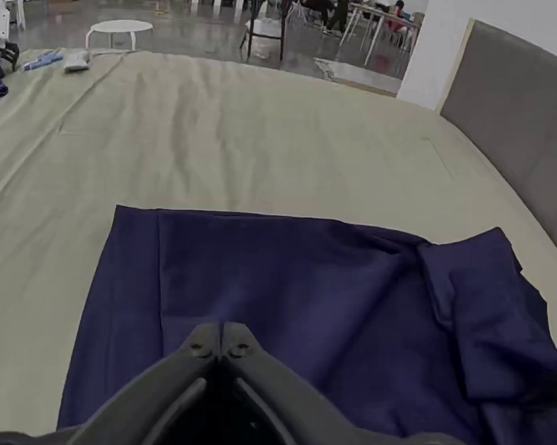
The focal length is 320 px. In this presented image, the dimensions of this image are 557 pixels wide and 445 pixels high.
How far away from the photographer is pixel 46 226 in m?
0.292

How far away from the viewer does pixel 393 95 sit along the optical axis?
2.882m

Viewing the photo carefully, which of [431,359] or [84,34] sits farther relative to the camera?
[84,34]

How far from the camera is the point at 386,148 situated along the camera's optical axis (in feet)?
2.174

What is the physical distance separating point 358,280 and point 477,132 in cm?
86.0

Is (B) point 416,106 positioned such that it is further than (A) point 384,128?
Yes

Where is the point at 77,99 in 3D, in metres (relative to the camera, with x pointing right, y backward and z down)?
(-0.399, -0.513, -0.247)

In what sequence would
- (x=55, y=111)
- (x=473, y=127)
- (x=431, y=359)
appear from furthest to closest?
(x=473, y=127), (x=55, y=111), (x=431, y=359)

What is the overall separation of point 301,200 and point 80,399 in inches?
14.15

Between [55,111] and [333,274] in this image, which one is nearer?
[333,274]

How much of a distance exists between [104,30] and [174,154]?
1172mm

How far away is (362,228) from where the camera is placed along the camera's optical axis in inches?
15.69

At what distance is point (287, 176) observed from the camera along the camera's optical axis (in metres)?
0.481

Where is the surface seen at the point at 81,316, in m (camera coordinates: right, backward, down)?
(-0.173, -0.240, 0.090)

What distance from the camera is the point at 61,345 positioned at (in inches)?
8.47

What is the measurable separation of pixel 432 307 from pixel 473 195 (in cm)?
40.1

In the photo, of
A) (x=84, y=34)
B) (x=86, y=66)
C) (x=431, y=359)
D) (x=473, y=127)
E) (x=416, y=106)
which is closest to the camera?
(x=431, y=359)

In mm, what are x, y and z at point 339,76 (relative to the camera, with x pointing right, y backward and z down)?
(643, -2879, -1418)

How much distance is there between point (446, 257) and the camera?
38.8cm

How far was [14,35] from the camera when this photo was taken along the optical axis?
2349mm

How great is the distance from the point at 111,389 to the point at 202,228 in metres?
0.192

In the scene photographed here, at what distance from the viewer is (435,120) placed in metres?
0.970

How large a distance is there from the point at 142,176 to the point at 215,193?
0.103 meters
